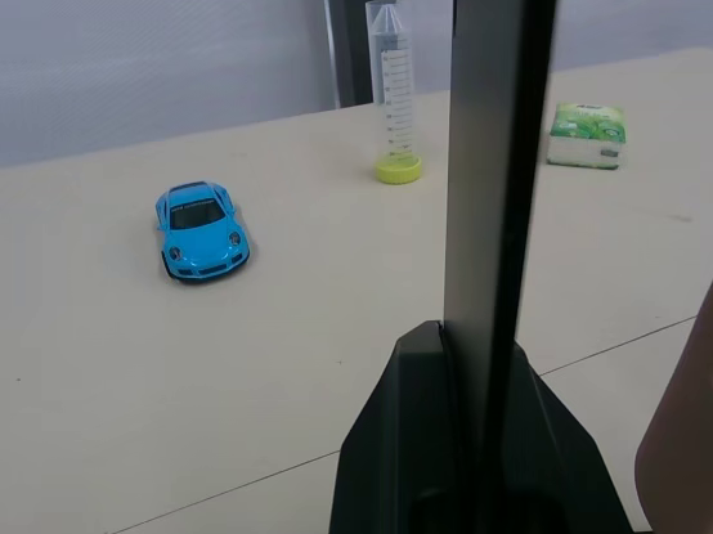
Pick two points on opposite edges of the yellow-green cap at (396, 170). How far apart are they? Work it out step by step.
Physical size ≈ 3.2 cm
Endpoints: (376, 173), (420, 168)
Apparent size = √((420 - 376)² + (173 - 168)²) = 44 px
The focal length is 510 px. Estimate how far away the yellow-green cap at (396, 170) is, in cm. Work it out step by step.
Distance = focal length · physical size / apparent size = 510 · 3.2 / 44 = 37.1 cm
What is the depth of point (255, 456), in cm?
18.6
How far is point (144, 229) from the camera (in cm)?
33.3
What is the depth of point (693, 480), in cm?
8.4
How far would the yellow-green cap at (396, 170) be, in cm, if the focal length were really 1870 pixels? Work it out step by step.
Distance = focal length · physical size / apparent size = 1870 · 3.2 / 44 = 136.0 cm
